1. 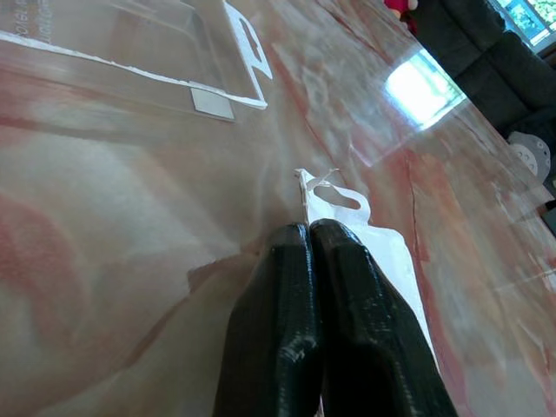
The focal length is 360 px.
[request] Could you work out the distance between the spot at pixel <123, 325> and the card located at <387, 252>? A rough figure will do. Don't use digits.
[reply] thirteen centimetres
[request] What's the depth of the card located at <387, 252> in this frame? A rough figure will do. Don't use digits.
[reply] eighteen centimetres
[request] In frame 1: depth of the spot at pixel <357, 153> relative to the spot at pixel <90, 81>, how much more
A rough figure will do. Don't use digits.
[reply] eleven centimetres
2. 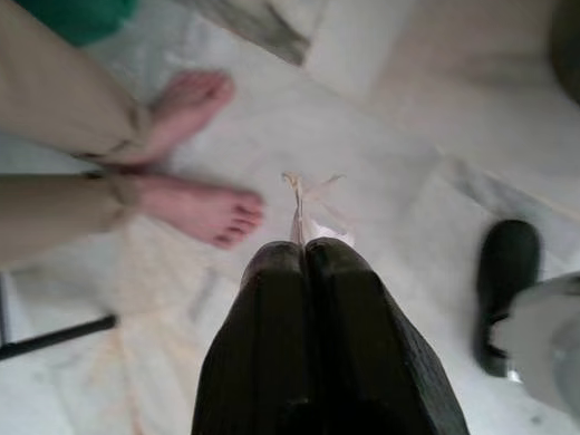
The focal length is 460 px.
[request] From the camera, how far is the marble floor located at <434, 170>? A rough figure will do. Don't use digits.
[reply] fifty-nine centimetres
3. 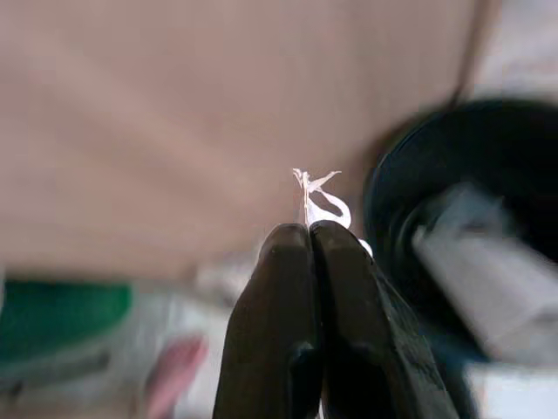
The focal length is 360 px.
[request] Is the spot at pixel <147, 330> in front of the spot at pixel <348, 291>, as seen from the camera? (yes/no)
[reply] no
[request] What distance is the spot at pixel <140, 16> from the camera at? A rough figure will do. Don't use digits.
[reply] eighteen centimetres
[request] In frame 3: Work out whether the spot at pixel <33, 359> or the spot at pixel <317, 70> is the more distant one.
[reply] the spot at pixel <33, 359>
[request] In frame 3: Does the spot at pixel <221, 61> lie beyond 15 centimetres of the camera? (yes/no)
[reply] yes
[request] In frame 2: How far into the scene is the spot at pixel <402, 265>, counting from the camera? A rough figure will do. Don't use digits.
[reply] sixty centimetres
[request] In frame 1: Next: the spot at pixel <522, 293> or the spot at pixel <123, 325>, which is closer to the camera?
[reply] the spot at pixel <123, 325>
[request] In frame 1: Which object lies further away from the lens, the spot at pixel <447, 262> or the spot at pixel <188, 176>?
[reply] the spot at pixel <447, 262>
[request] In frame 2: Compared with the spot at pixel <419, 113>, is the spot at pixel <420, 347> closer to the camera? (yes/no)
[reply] yes
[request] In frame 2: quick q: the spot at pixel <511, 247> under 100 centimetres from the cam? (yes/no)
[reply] yes
